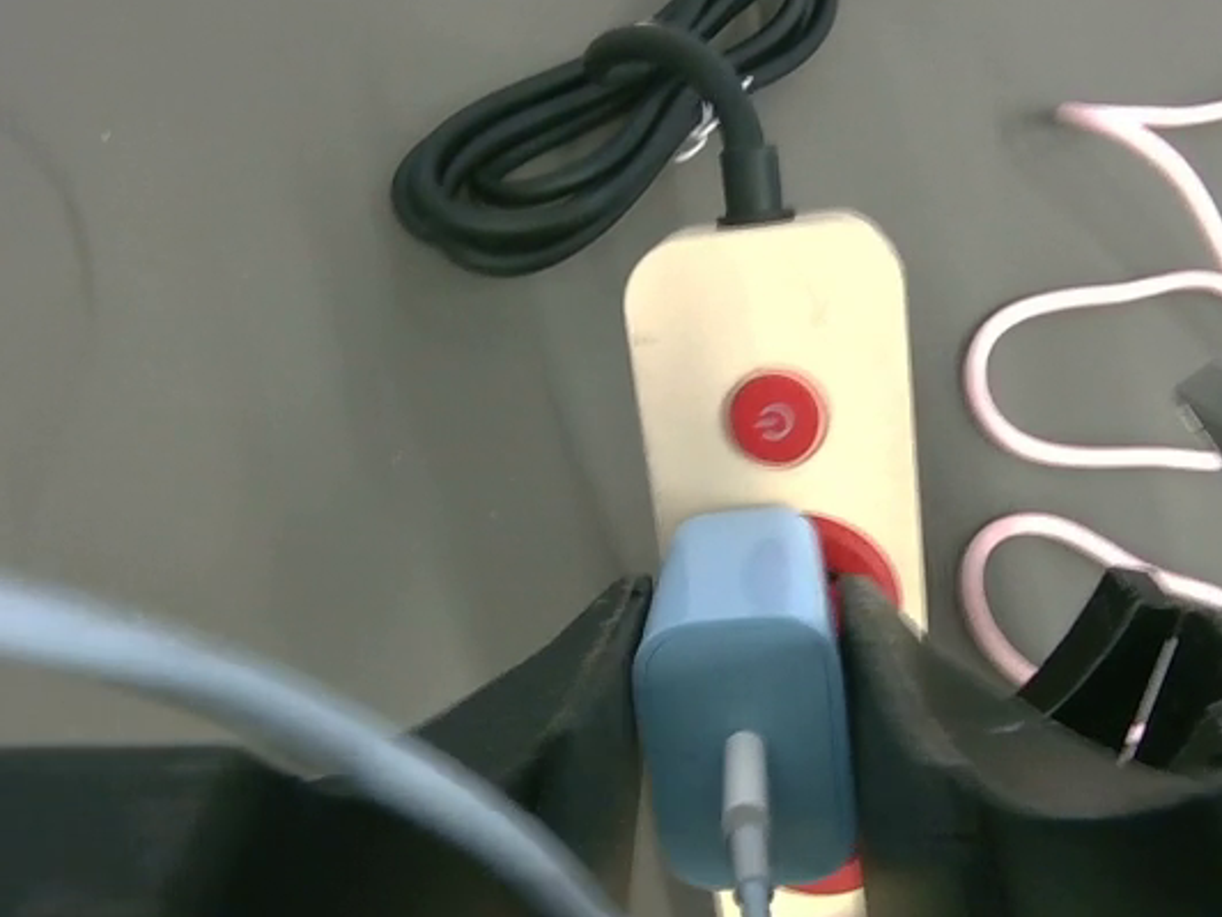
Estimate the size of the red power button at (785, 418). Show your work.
True size ≈ 1.6 cm
Edges: (726, 418), (825, 418)
Size in pixels = 825 - 726 = 99 px
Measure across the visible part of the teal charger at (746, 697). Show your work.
True size ≈ 2.7 cm
Edges: (637, 708), (843, 689)
Size in pixels = √((843 - 637)² + (708 - 689)²) = 207 px
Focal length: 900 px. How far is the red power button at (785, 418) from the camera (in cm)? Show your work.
Distance from the camera = focal length × true size / size in pixels = 900 × 1.6 / 99 = 14.5 cm
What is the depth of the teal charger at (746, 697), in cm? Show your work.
Distance from the camera = focal length × true size / size in pixels = 900 × 2.7 / 207 = 11.7 cm
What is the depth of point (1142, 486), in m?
0.36
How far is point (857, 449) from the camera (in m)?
0.15
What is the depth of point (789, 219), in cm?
14.3
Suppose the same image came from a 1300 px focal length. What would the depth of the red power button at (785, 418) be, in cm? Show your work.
Distance from the camera = focal length × true size / size in pixels = 1300 × 1.6 / 99 = 21.0 cm
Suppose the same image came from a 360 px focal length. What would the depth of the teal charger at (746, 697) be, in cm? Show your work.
Distance from the camera = focal length × true size / size in pixels = 360 × 2.7 / 207 = 4.7 cm
